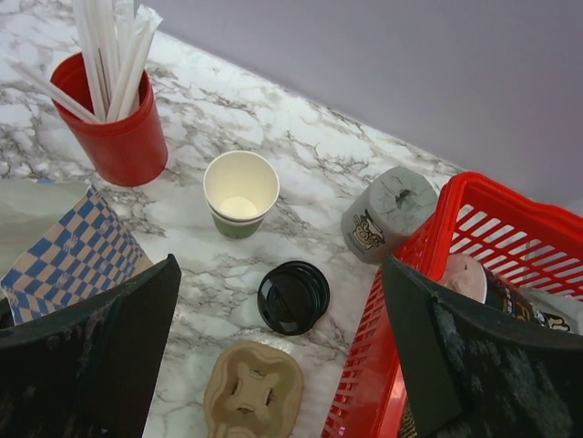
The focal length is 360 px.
Determine the distance from the surface at 374,144 to the surface at 441,166.
Roughly 5.1 inches in a straight line.
How much is the distance from the surface at 248,405 to the grey cup located at 387,214? If it isn't there, say "can't see it".
Approximately 11.4 inches.
